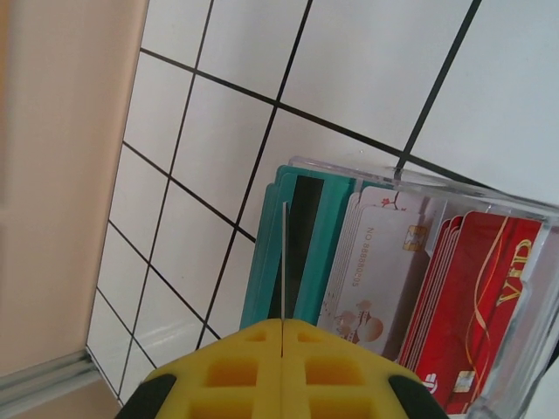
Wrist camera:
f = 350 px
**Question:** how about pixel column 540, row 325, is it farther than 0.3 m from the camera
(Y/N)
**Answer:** N

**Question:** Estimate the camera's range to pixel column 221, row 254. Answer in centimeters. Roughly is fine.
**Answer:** Roughly 29 cm from the viewpoint.

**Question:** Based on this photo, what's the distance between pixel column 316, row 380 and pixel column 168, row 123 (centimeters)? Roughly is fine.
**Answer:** I get 30 cm.

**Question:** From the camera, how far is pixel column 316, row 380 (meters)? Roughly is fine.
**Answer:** About 0.07 m.

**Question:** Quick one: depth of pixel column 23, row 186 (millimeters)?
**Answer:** I'd say 368 mm.

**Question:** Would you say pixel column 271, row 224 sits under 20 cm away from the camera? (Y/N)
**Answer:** Y

